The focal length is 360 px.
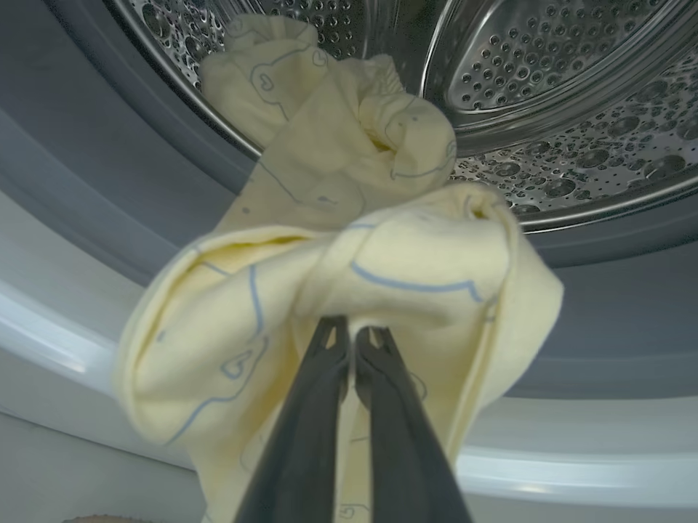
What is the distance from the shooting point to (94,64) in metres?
0.133

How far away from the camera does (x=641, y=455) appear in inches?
6.41

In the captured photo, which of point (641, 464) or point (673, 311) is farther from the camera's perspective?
point (641, 464)

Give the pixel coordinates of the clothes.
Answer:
(337, 275)

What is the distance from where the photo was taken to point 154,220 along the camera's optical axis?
5.27 inches

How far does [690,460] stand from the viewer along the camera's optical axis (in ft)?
0.504

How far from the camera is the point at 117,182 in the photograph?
126 mm

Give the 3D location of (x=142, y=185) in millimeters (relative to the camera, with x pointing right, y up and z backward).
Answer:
(-80, 29, -137)

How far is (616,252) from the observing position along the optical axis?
0.140 metres

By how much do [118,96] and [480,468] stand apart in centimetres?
25.1

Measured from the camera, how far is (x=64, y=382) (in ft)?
0.584

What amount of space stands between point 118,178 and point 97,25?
71 mm

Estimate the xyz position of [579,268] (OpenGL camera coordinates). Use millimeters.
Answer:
(94, -3, -144)

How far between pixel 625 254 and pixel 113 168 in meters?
0.196

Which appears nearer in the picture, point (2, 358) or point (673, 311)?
point (673, 311)

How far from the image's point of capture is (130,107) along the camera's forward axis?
0.485 feet

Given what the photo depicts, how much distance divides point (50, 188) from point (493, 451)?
0.226 metres
